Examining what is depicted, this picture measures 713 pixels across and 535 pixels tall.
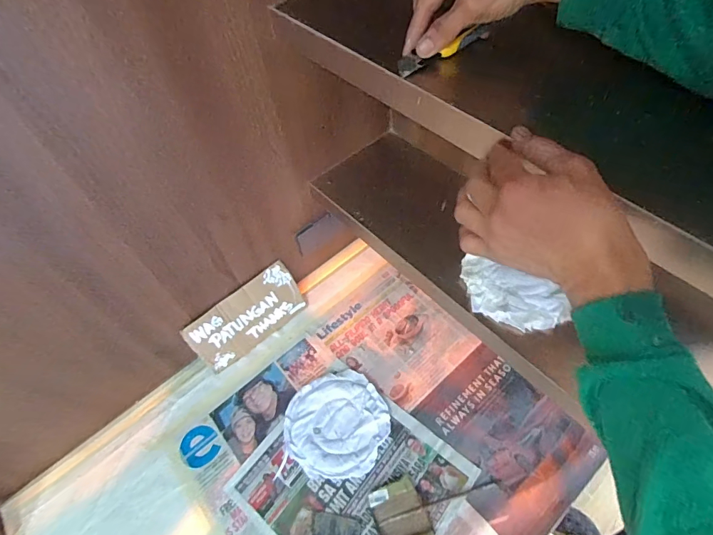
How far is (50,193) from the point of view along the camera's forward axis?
471mm

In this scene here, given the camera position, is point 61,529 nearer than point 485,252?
No

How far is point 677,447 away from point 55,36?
58.6 centimetres

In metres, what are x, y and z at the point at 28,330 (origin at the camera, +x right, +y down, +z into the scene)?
(-0.433, 0.083, 0.556)

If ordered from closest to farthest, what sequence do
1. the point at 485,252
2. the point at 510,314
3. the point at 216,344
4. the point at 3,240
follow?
the point at 485,252
the point at 3,240
the point at 510,314
the point at 216,344

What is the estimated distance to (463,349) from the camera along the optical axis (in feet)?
2.72

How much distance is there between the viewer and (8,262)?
48.4 cm

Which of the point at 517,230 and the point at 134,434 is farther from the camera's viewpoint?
the point at 134,434

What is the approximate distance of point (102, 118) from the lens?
46.4cm

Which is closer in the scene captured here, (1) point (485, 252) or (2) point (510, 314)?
(1) point (485, 252)

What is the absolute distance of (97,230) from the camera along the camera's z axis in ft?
1.77

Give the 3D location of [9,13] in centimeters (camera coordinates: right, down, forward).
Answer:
(-29.9, -21.8, 36.3)

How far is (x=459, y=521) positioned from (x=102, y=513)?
594 mm

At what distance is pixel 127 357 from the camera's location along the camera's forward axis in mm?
708

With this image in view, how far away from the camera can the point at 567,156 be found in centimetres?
29.9

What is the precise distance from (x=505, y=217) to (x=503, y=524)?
1.980 ft

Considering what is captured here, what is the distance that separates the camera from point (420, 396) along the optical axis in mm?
788

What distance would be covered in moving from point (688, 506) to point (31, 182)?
2.019 feet

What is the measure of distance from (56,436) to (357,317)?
0.57 meters

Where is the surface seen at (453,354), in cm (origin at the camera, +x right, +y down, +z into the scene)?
(19.1, 17.1, 82.8)

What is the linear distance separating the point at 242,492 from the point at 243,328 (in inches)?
11.31

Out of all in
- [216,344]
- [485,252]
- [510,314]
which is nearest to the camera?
[485,252]

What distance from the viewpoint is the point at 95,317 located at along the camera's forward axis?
0.61m
